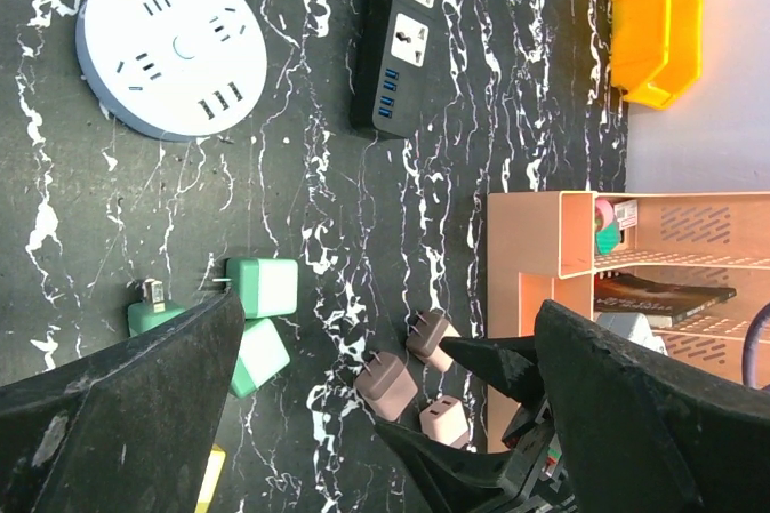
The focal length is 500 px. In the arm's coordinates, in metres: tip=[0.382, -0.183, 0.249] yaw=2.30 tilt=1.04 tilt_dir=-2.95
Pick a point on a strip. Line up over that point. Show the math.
Strip: at (402, 45)
Spot straight below the gripper: (156, 258)
Offset right in the image ~ 0.178 m
Offset up in the image ~ 0.168 m
Image right, in the arm's axes = (cos(yaw), sin(yaw)) = (cos(2.30), sin(2.30)) = (-0.666, 0.746)
Image up, in the arm's axes = (-sin(yaw), cos(yaw)) = (-0.746, -0.666)
Move = offset right * image right + offset up * image up = 0.178 * (-0.666, 0.746) + 0.168 * (-0.746, -0.666) = (-0.244, 0.021) m
New position = tip + move = (0.382, -0.183) + (-0.244, 0.021) = (0.138, -0.162) m
Length of the move = sqrt((-0.244)**2 + 0.021**2) = 0.245 m
Lined up before the move (within 0.02 m)? 0.245 >= 0.02, so no
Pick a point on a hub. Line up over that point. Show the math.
Hub: at (171, 49)
Spot straight below the gripper: (156, 258)
Offset right in the image ~ 0.002 m
Offset up in the image ~ 0.128 m
Image right, in the arm's axes = (cos(yaw), sin(yaw)) = (cos(2.30), sin(2.30)) = (-0.666, 0.746)
Image up, in the arm's axes = (-sin(yaw), cos(yaw)) = (-0.746, -0.666)
Move = offset right * image right + offset up * image up = 0.002 * (-0.666, 0.746) + 0.128 * (-0.746, -0.666) = (-0.097, -0.084) m
New position = tip + move = (0.382, -0.183) + (-0.097, -0.084) = (0.285, -0.267) m
Length of the move = sqrt((-0.097)**2 + (-0.084)**2) = 0.128 m
Lined up before the move (within 0.02 m)? 0.128 >= 0.02, so no
